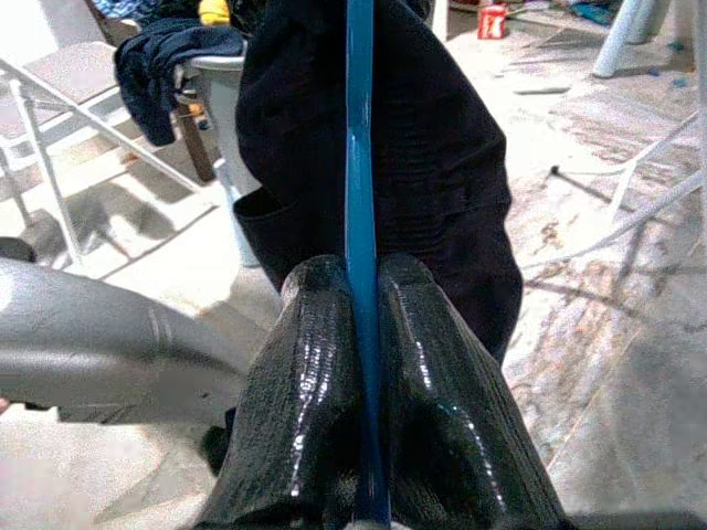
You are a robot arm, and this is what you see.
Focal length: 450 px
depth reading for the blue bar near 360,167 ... 10.3 cm
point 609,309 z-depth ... 101.0 cm
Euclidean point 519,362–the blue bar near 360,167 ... 92.8 cm
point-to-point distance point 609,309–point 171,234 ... 117.3 cm
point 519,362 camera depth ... 93.3 cm
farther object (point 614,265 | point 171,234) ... Point 171,234
